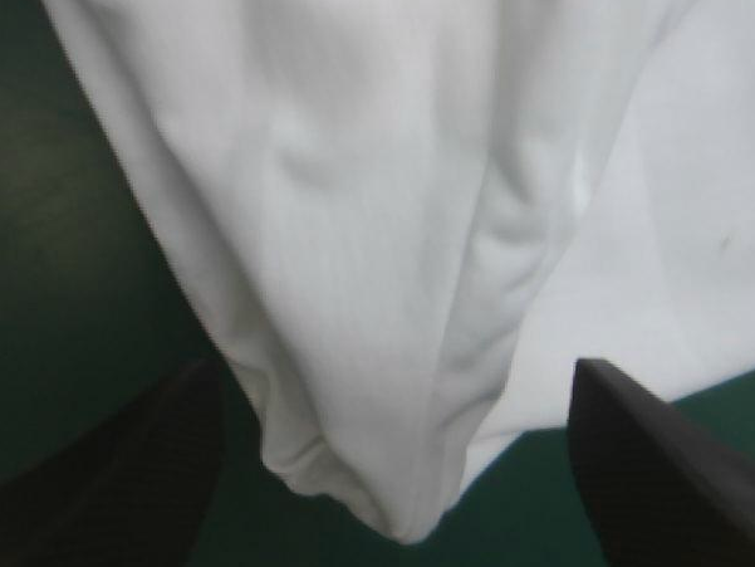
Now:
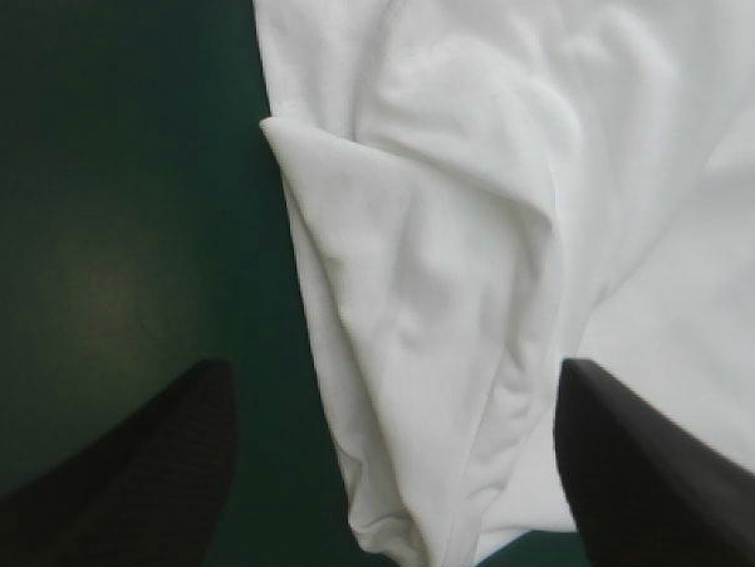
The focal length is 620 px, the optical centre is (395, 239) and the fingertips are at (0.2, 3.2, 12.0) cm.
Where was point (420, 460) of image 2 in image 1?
[353, 385]
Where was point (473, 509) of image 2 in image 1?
[452, 440]
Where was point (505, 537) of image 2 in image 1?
[504, 442]
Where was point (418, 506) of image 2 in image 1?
[361, 459]
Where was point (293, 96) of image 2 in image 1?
out of view
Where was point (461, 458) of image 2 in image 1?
[425, 370]
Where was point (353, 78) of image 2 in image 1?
out of view
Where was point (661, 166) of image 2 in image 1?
out of view
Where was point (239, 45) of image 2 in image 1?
out of view
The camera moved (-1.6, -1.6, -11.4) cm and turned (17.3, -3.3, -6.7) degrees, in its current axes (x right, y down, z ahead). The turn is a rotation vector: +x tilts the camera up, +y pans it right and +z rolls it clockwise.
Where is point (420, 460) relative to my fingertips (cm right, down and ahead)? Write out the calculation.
Same point in image 1: (353, 385)
Lens distortion: small
Without the rotation = (353, 385) rotated by (-17.3, 3.3, 6.7) degrees = (355, 599)
Parallax in y = 599 - 460 = 139 px
Pixels from centre = 599 - 239 = 360 px
Depth = (focal length * move down - pixels from centre * move ahead) / parallax = (620 * (-1.6) - 360 * (-11.4)) / 139 = (-992 - (-4104)) / 139 = 3112 / 139 = 22.4 cm
Right of the camera = (x - centre x) * depth / focal length = (420 - 395) * 22.4 / 620 = 0.9 cm
Down from the camera = (y - centre y) * depth / focal length = (460 - 239) * 22.4 / 620 = 8.0 cm
From the fingertips = (right, down, depth) - fingertips = (0.9, 8.0, 22.4) - (0.2, 3.2, 12.0) = (0.7, 4.8, 10.4) cm
Between the fingers? no
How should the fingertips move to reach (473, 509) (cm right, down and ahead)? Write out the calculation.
Same point in image 1: (452, 440)
Lens distortion: small
Without the rotation = (452, 440) rotated by (-17.3, 3.3, 6.7) degrees = (461, 688)
Parallax in y = 688 - 509 = 179 px
Pixels from centre = 688 - 239 = 449 px
Depth = (focal length * move down - pixels from centre * move ahead) / parallax = (620 * (-1.6) - 449 * (-11.4)) / 179 = (-992 - (-5118.6)) / 179 = 4126.6 / 179 = 23.1 cm
Right of the camera = (x - centre x) * depth / focal length = (473 - 395) * 23.1 / 620 = 2.9 cm
Down from the camera = (y - centre y) * depth / focal length = (509 - 239) * 23.1 / 620 = 10.1 cm
From the fingertips = (right, down, depth) - fingertips = (2.9, 10.1, 23.1) - (0.2, 3.2, 12.0) = (2.7, 6.9, 11.1) cm
Between the fingers? no
